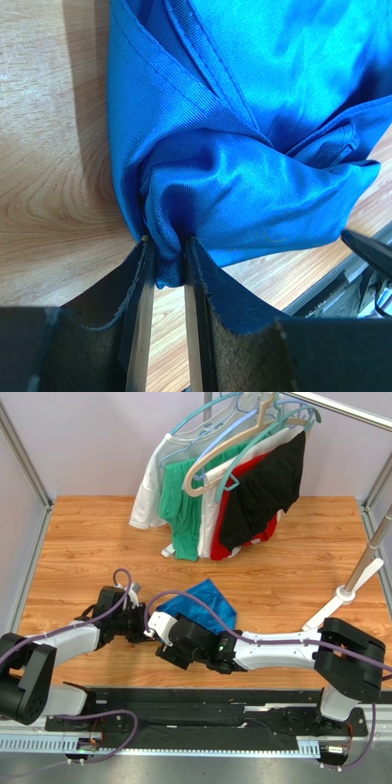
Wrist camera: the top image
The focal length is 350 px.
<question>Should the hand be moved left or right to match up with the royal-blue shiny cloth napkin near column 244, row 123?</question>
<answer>right</answer>
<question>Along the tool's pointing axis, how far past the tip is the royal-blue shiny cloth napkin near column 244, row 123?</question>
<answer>1.7 inches</answer>
